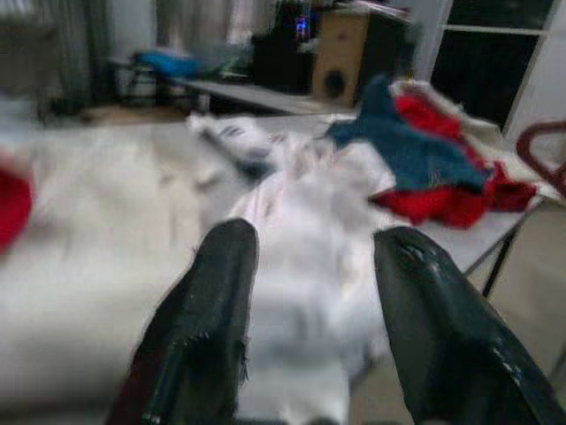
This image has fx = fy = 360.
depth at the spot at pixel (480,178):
49 centimeters
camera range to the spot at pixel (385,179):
48 centimeters
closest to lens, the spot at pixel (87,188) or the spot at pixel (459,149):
The spot at pixel (87,188)
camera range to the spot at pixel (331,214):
38 centimeters
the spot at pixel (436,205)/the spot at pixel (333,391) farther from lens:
The spot at pixel (436,205)
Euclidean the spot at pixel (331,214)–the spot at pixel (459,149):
29 centimeters
